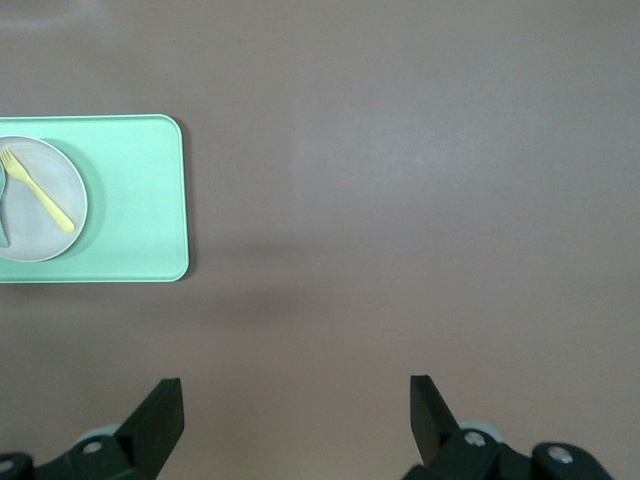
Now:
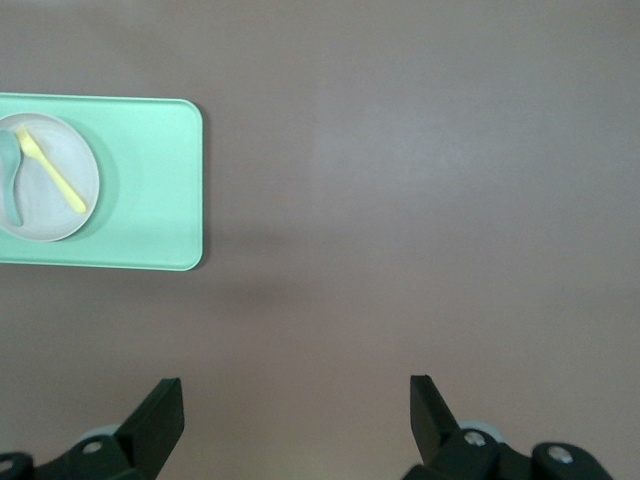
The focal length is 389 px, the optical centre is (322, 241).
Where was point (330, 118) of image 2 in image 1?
[306, 125]
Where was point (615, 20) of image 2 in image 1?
[577, 15]
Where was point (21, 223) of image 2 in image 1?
[8, 244]
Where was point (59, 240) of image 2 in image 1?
[49, 259]
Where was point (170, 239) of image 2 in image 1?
[157, 252]
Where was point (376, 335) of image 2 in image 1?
[365, 335]
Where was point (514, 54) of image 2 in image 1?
[482, 52]
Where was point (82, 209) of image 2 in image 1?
[71, 228]
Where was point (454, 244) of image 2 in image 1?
[436, 241]
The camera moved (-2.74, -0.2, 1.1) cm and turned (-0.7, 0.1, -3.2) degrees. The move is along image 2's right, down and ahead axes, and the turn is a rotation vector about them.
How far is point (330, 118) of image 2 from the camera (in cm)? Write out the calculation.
Same point in image 1: (306, 125)
Lens distortion: small
Without the rotation = (306, 125) rotated by (0.7, -0.1, 3.2) degrees = (312, 119)
Shift in x = 312 - 330 = -18 px
Pixels from centre = 312 - 322 = -10 px
Depth = (focal length * move right - pixels from centre * move ahead) / shift = (389 * (-2.74) - (-10) * 1.1) / (-18) = (-1065.86 - (-11)) / (-18) = -1054.86 / (-18) = 58.6 cm
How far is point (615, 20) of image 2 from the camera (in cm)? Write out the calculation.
Same point in image 1: (577, 15)
Lens distortion: small
Without the rotation = (577, 15) rotated by (0.7, -0.1, 3.2) degrees = (590, 24)
Shift in x = 590 - 615 = -25 px
Pixels from centre = 590 - 322 = 268 px
Depth = (focal length * move right - pixels from centre * move ahead) / shift = (389 * (-2.74) - 268 * 1.1) / (-25) = (-1065.86 - 294.8) / (-25) = -1360.66 / (-25) = 54.4 cm
